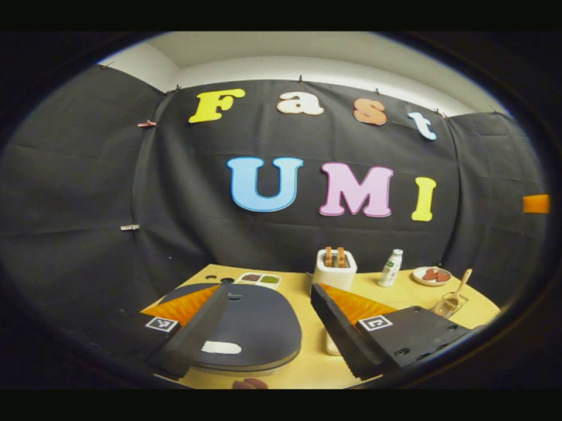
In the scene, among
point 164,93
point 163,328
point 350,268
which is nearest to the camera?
point 163,328

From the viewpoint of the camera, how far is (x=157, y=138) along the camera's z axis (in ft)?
2.602

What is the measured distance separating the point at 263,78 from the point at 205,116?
0.407 m

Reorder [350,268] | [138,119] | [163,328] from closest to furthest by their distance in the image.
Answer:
[163,328] < [350,268] < [138,119]

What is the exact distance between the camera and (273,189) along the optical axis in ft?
2.726

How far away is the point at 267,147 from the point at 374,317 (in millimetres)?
847

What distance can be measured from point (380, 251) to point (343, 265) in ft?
1.311

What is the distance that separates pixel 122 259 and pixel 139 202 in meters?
0.366

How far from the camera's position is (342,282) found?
54.7 cm

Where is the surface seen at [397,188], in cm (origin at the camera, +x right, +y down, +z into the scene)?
(59.0, -12.7, 80.8)

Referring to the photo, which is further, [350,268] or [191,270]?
[191,270]

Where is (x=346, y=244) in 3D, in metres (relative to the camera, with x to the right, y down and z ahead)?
(0.320, 0.186, 0.848)

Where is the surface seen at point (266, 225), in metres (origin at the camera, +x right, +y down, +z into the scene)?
(-0.065, 0.081, 0.848)

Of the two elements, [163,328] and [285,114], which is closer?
[163,328]

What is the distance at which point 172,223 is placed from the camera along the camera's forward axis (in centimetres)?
84.0

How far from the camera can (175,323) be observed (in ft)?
0.202

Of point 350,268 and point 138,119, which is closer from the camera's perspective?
point 350,268

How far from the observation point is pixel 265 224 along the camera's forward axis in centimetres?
84.7

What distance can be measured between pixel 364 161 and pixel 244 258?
79.5 centimetres

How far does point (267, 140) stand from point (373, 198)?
595mm

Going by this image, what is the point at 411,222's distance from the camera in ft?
2.646

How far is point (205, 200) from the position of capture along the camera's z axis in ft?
2.732

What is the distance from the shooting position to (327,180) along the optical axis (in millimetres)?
825
